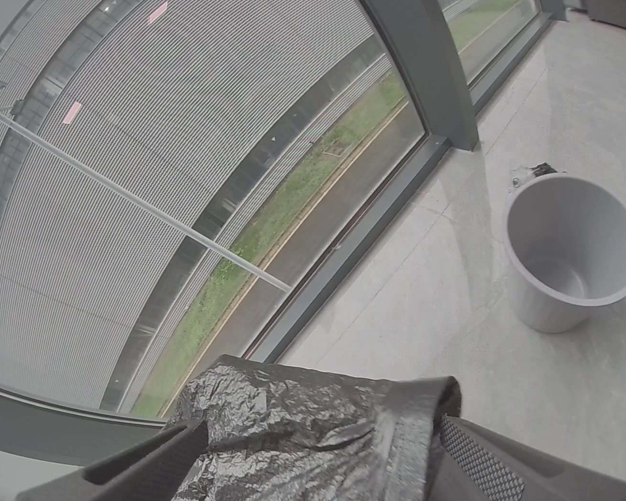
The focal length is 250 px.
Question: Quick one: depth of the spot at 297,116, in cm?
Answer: 59.2 cm

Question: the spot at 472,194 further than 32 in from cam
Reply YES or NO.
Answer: NO

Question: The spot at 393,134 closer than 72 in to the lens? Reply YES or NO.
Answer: YES

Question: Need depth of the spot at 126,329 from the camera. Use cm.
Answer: 52.4 cm

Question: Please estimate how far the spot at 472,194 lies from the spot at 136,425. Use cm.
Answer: 129.1 cm

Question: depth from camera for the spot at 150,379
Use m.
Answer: 0.604 m

